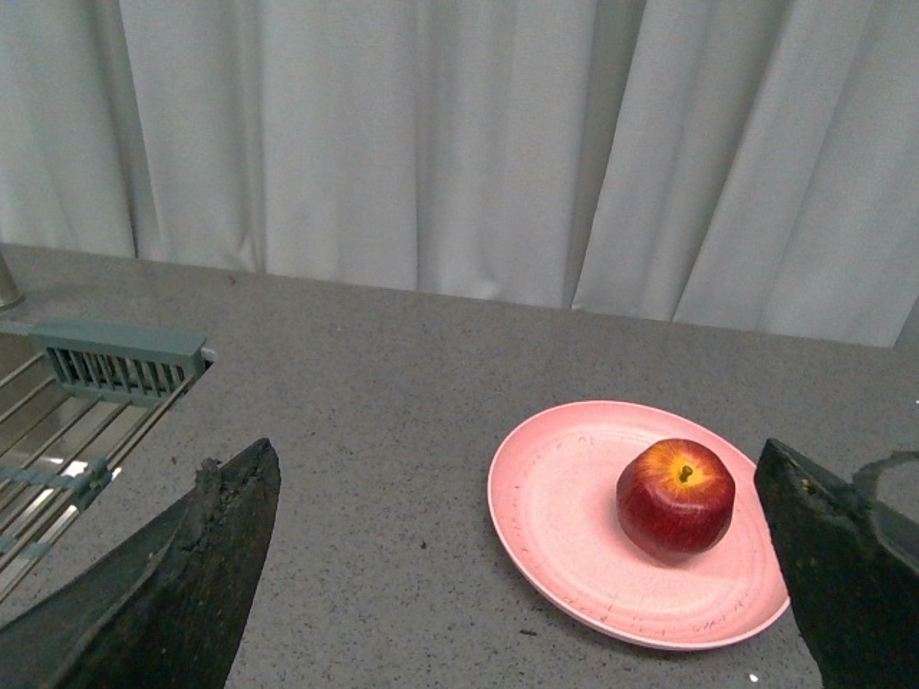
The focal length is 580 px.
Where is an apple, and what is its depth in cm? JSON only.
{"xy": [675, 497], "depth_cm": 37.6}
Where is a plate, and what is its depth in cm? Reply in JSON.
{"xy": [560, 518], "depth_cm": 43.9}
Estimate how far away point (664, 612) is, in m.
0.381
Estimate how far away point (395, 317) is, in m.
0.691
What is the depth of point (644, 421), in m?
0.516
